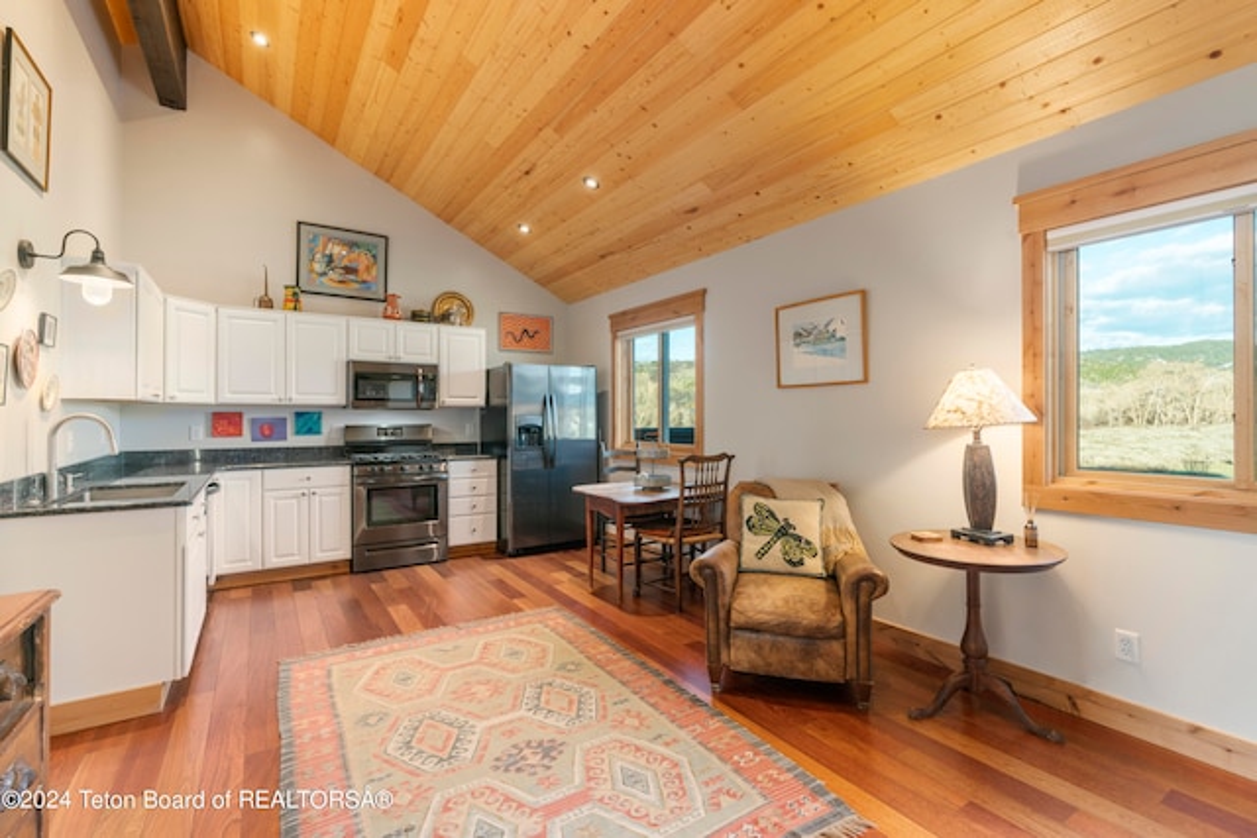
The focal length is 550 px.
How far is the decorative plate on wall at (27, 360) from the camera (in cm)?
240.2
